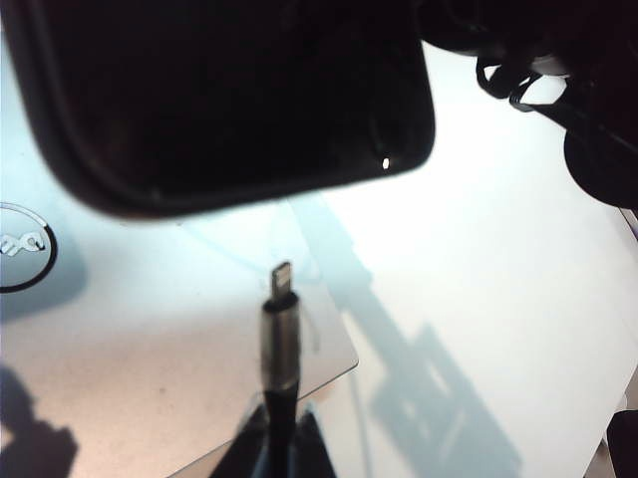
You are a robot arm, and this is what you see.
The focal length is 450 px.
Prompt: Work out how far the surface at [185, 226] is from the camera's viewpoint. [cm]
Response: Approximately 24.3 cm

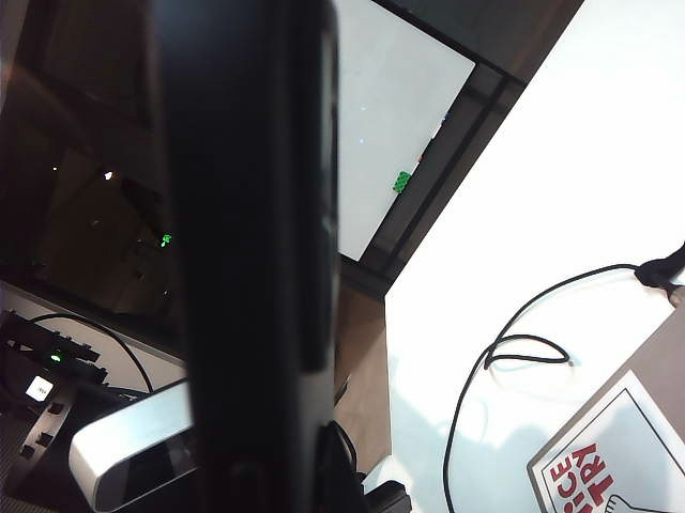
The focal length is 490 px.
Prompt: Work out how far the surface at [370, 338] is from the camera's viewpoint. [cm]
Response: Approximately 315.9 cm

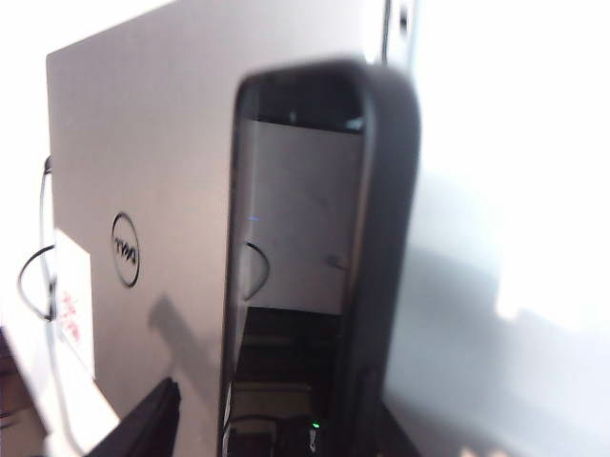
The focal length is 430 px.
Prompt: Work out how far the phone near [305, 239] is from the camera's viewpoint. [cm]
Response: Approximately 12.7 cm

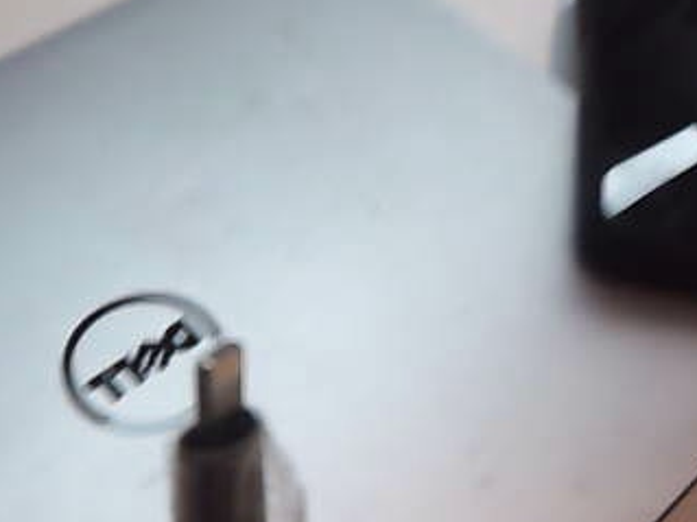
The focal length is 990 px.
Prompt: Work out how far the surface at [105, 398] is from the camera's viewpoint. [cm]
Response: Approximately 23.8 cm

